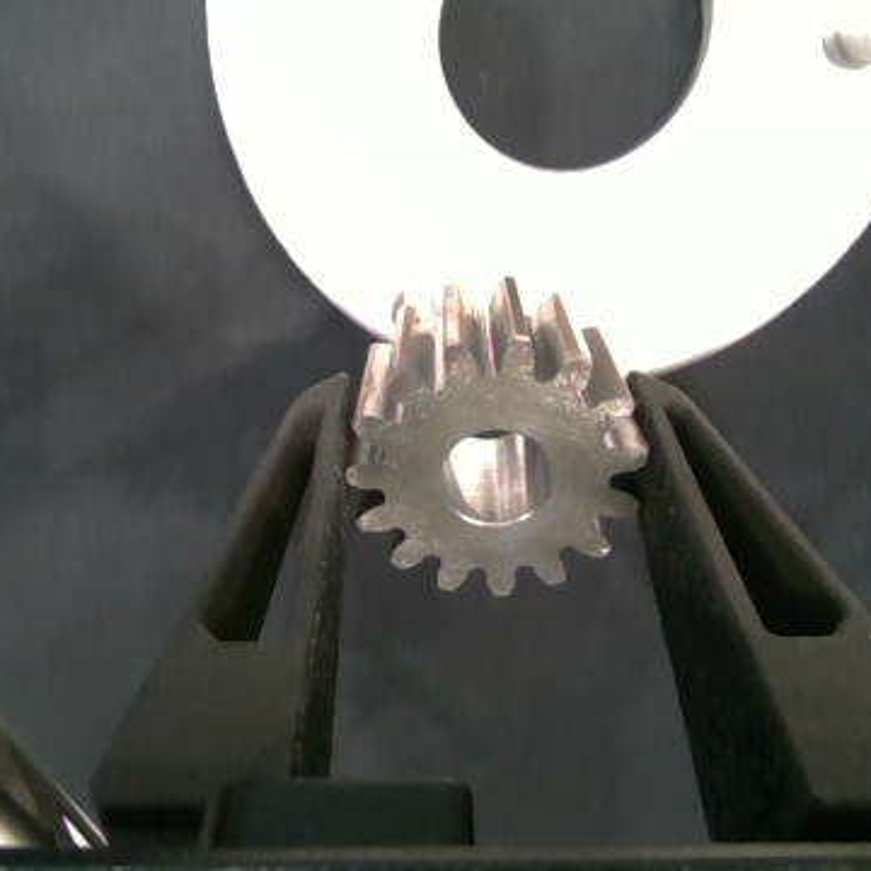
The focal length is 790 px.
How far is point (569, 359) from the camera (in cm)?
10.1
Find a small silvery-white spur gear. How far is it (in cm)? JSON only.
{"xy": [494, 427], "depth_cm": 10.4}
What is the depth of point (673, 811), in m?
0.228
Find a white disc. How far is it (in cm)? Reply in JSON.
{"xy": [683, 238], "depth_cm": 15.6}
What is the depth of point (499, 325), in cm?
10.8
